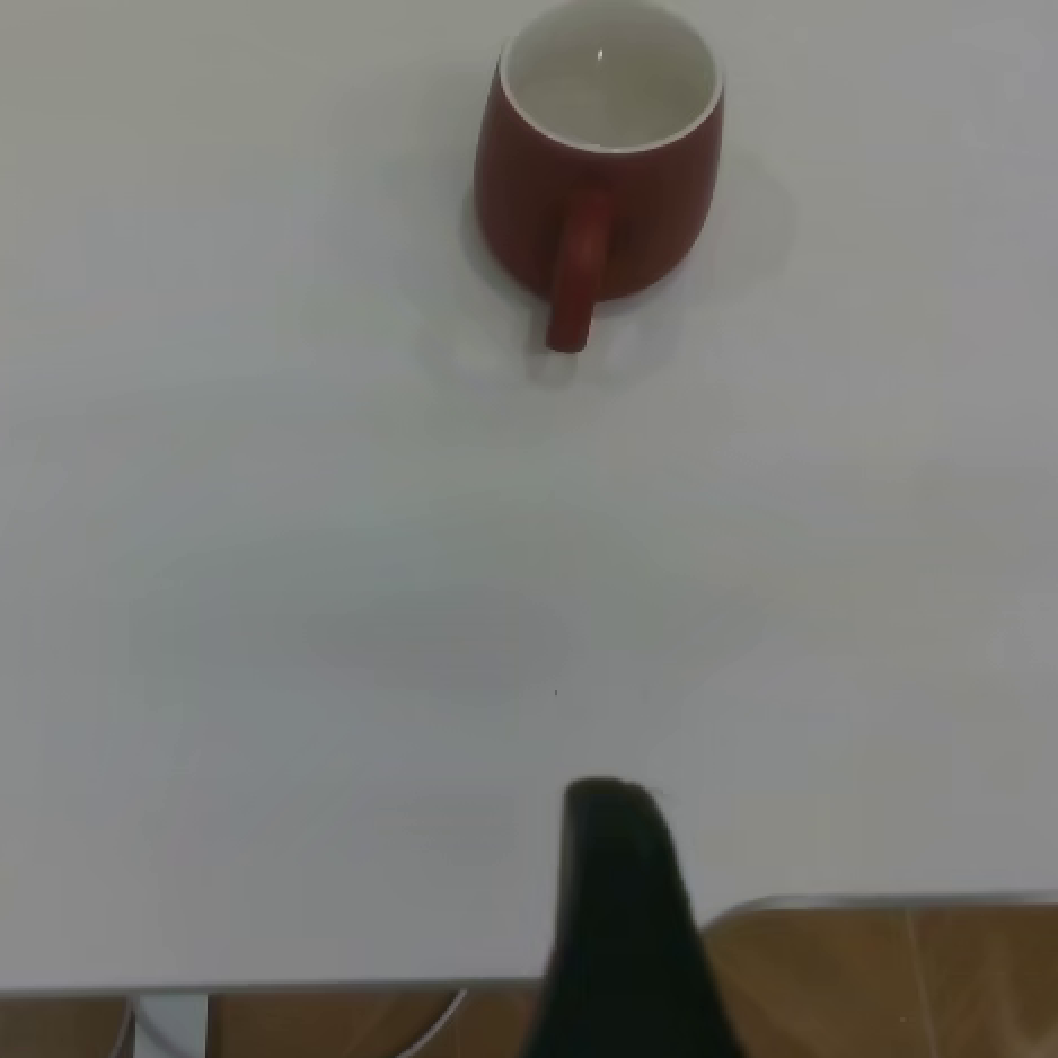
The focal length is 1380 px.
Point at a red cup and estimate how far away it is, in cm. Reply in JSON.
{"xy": [601, 161], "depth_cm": 48.0}
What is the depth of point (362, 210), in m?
0.572
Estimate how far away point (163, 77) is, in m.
0.605
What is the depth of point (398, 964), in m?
0.437
